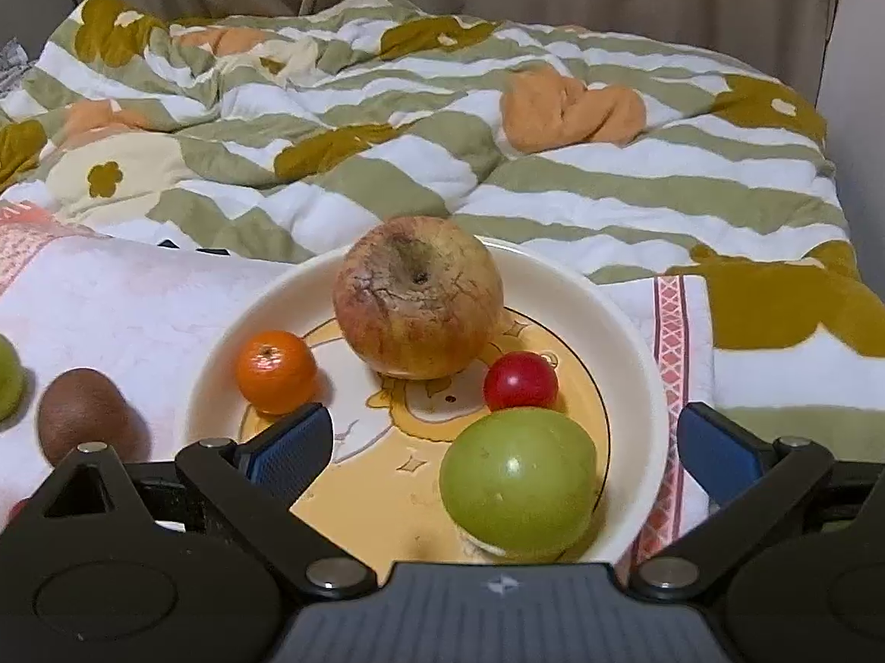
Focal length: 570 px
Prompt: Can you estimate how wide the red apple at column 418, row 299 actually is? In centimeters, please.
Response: 6.8 cm

